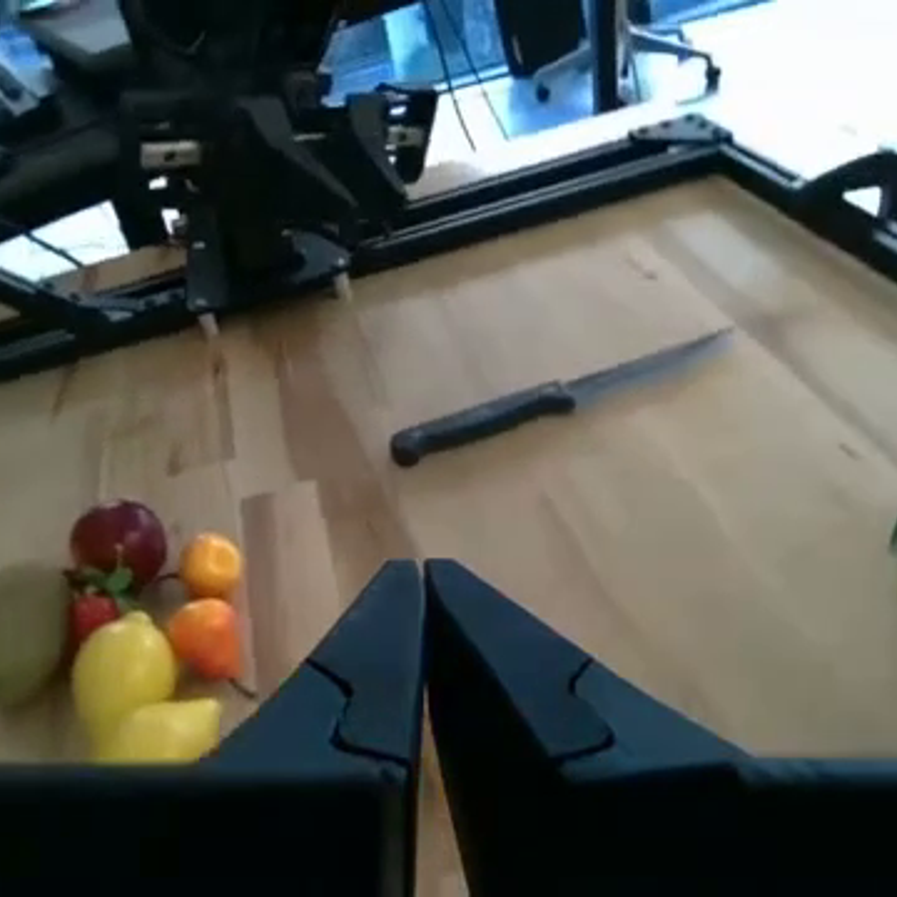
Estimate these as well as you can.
<question>Is the dark red fruit at (120,536) wider than 10cm in width?
A) No B) Yes</question>
<answer>A</answer>
<question>Does the dark red fruit at (120,536) need moving right or left to be centred horizontally in the frame?
A) left B) right</question>
<answer>B</answer>
